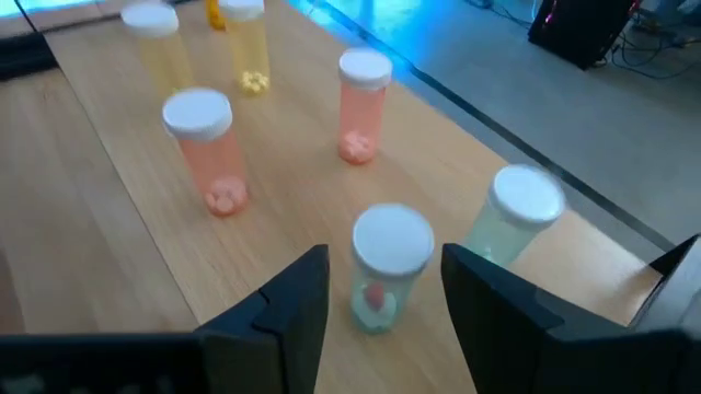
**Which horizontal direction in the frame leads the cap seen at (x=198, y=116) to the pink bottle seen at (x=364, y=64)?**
right

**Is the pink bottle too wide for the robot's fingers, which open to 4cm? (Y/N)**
N

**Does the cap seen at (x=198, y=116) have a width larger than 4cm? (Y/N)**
N

